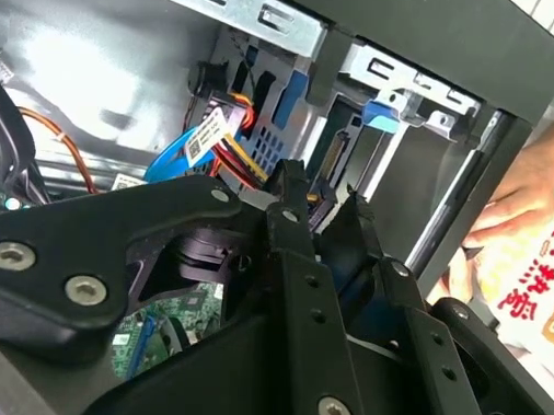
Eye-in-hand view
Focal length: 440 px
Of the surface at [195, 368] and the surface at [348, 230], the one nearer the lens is the surface at [195, 368].
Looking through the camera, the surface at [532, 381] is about 0.098 meters away.
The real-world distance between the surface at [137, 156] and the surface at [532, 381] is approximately 0.280 meters.
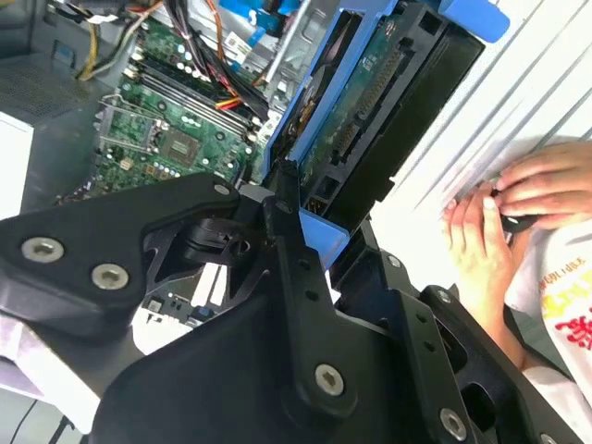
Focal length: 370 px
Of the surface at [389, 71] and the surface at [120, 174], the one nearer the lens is the surface at [389, 71].
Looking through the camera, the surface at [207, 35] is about 0.401 meters away.
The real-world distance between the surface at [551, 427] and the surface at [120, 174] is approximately 0.501 meters.
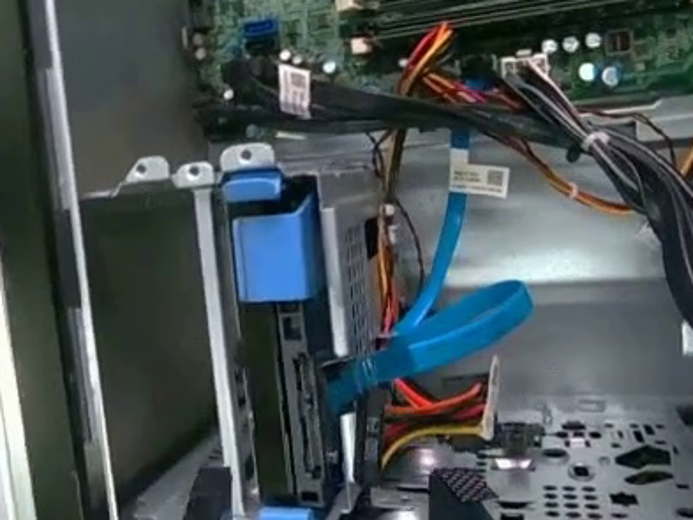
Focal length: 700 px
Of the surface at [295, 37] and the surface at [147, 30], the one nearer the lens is the surface at [147, 30].
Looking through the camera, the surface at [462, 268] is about 0.356 meters away.
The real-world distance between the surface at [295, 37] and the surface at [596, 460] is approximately 0.235 meters.
